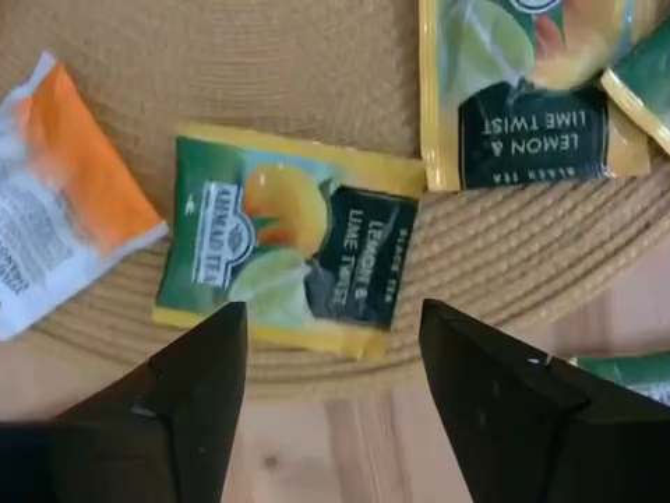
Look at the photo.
The spot at pixel (221,303) sits 0.145 meters from the camera.
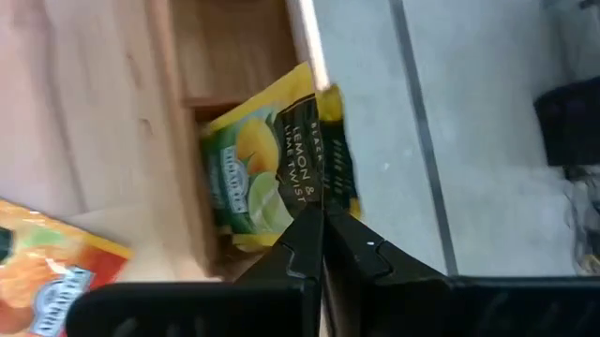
The spot at pixel (450,155) sits 1.548 meters from the camera.
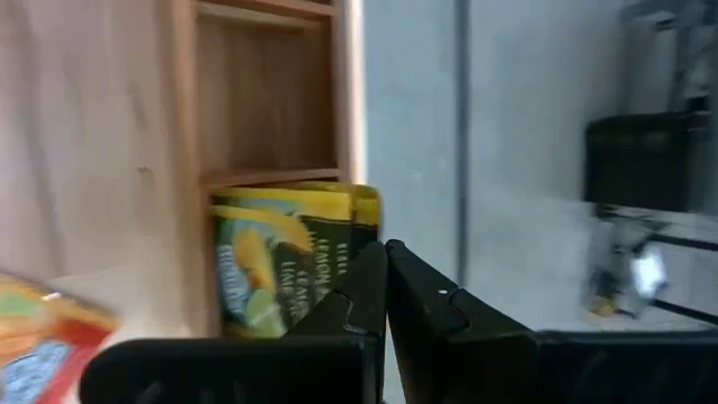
The spot at pixel (493,108) sits 1.623 meters from the camera.
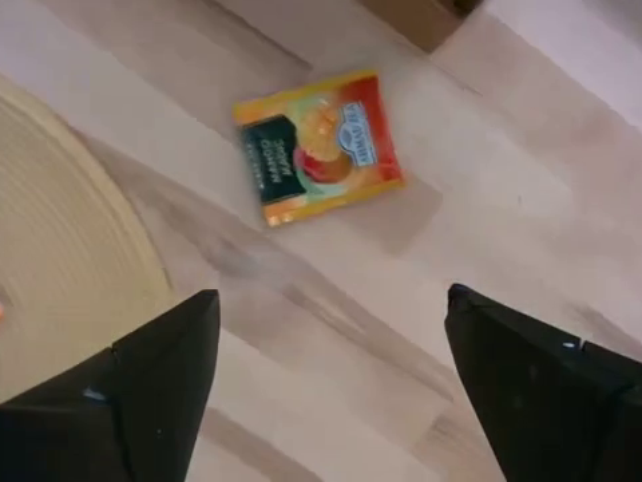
The spot at pixel (225,153) sits 0.231 meters from the camera.
